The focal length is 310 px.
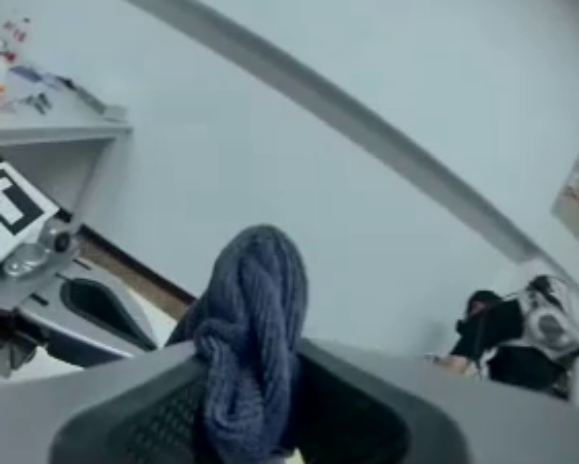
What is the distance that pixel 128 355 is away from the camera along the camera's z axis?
0.197 metres

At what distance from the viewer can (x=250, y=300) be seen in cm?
10.0

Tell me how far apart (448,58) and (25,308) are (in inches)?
68.17

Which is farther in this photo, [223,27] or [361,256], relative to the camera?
[361,256]

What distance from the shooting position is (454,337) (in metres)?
1.910

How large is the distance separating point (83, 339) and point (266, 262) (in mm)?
160

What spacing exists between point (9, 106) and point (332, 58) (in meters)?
1.349

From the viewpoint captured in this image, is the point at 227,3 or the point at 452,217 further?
the point at 452,217

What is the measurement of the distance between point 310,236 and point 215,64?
40.59 inches

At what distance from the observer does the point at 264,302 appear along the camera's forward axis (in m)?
0.100

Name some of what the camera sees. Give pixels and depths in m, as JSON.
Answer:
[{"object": "cloth", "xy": [252, 343], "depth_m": 0.100}]

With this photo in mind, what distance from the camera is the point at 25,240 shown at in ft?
0.568

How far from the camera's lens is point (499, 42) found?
4.200 ft

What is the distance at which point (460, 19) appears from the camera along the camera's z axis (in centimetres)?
124.5

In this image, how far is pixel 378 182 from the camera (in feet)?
5.238

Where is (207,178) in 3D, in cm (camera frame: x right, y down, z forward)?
(-43.7, -28.1, 159.2)

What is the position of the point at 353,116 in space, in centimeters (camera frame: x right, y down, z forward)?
(33.0, -57.3, 148.7)

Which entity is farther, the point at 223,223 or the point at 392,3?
the point at 223,223
